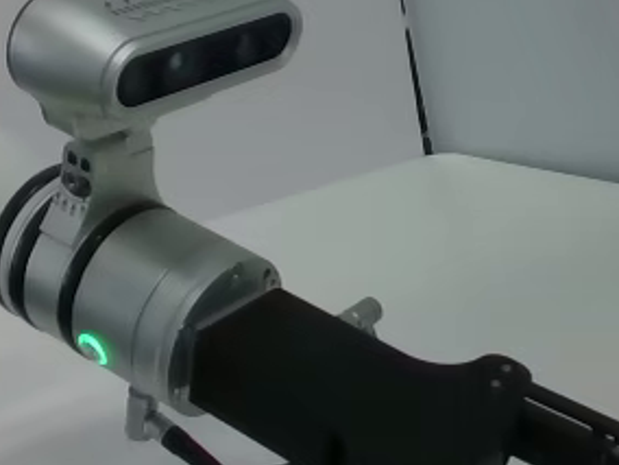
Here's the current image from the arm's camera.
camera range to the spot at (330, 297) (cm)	74.1
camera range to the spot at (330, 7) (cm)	96.8
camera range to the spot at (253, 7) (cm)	42.3
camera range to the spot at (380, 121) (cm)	100.5
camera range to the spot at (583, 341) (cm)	60.9
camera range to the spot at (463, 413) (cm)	37.3
